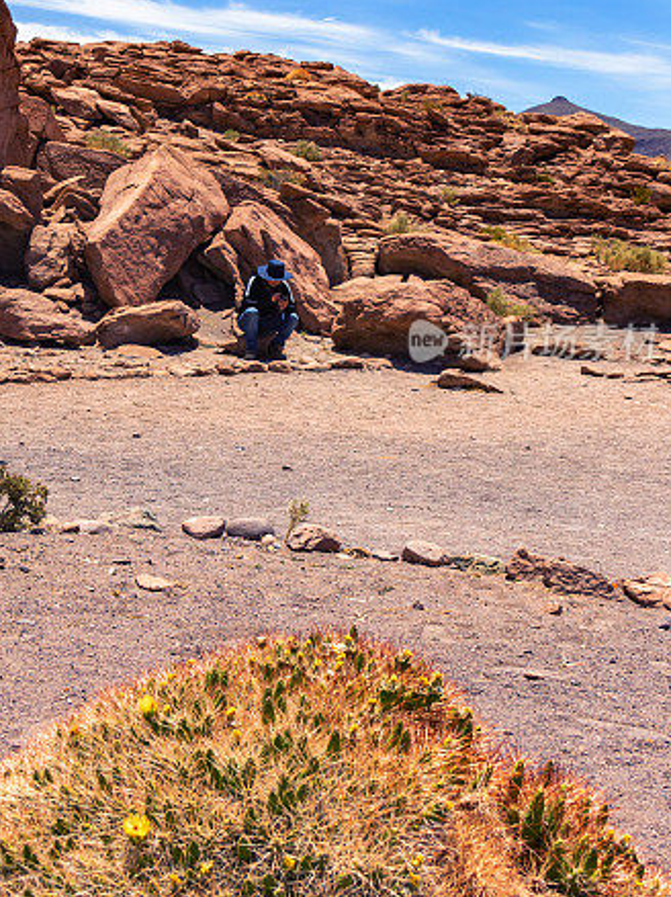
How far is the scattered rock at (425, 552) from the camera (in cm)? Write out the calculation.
Endpoints: (401, 550), (450, 559)
Actual size ≈ 29.9 cm
Apparent size = √((450 − 401)² + (559 − 550)²) = 50 px
Focal length ≈ 1030 px
Distance = focal length × actual size / apparent size = 1030 × 29.9 / 50 = 615.9 cm
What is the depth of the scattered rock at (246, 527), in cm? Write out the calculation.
Endpoints: (224, 529), (274, 529)
Actual size ≈ 31.5 cm
Apparent size = 274 − 224 = 50 px
Distance = focal length × actual size / apparent size = 1030 × 31.5 / 50 = 648.9 cm
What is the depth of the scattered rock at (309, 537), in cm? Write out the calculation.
Endpoints: (284, 541), (342, 541)
Actual size ≈ 35.2 cm
Apparent size = 342 − 284 = 58 px
Distance = focal length × actual size / apparent size = 1030 × 35.2 / 58 = 625.1 cm
